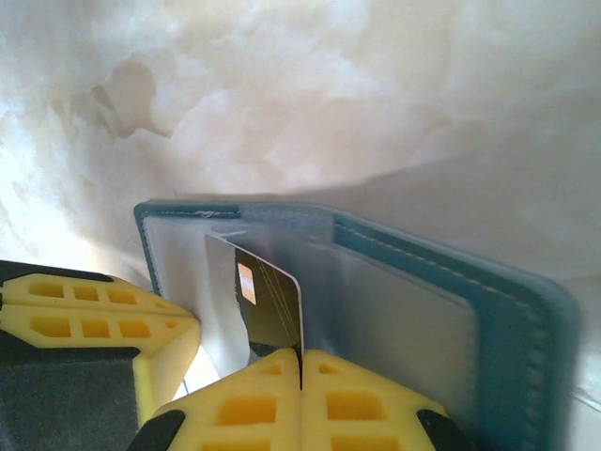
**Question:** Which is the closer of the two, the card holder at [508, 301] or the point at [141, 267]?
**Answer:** The card holder at [508, 301].

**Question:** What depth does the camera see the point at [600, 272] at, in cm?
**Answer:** 7.5 cm.

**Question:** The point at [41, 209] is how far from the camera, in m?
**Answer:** 0.211 m.

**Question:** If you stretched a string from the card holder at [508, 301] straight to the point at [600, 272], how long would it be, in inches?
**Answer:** 0.7 in.

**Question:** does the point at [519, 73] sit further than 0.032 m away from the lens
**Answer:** Yes.

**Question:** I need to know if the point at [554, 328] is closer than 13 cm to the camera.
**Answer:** Yes.

